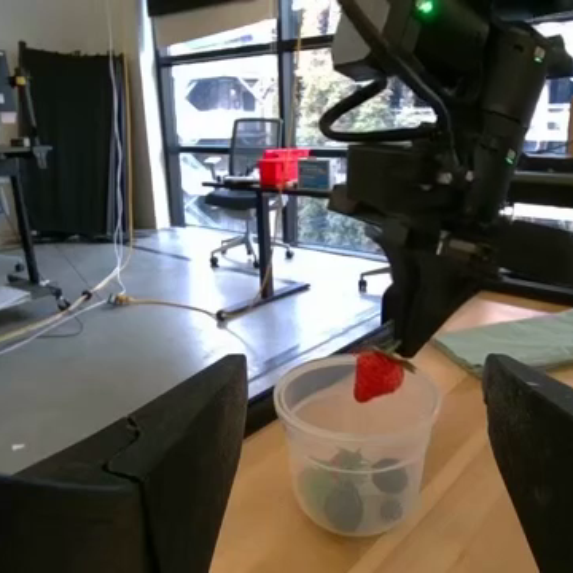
The depth of the small red strawberry is 0.340m.
The span of the small red strawberry from edge to edge is 0.032m.
